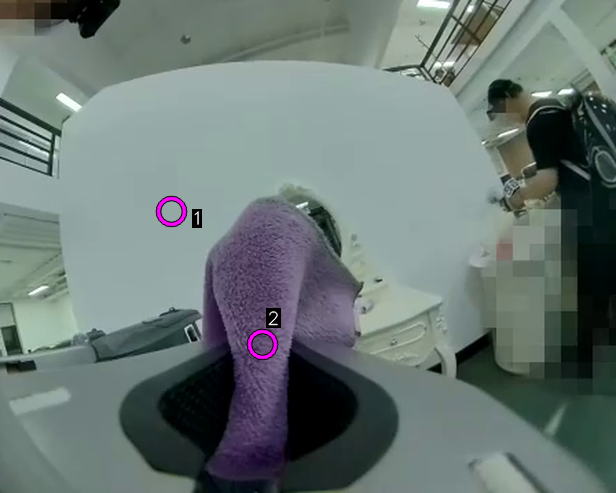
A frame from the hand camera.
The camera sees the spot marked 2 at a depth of 0.09 m.
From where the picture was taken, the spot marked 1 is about 1.28 m away.
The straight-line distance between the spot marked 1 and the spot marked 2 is 1.56 m.
